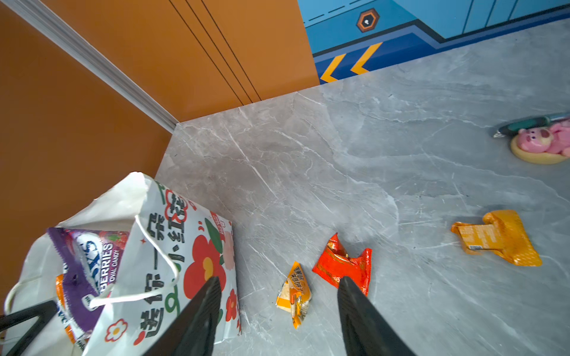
> In image coordinates where x increases rightward, what sign, negative or positive, does the horizontal displacement from the small red packet near (x=335, y=266) to the purple packet near (x=90, y=250) have? Return JSON.
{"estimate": "negative"}
> If you listed the objects in the order a Hebrew reader scans a line, which comes last, the small red packet near (x=335, y=266) or the purple packet near (x=90, y=250)? Return JSON.
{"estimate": "the purple packet"}
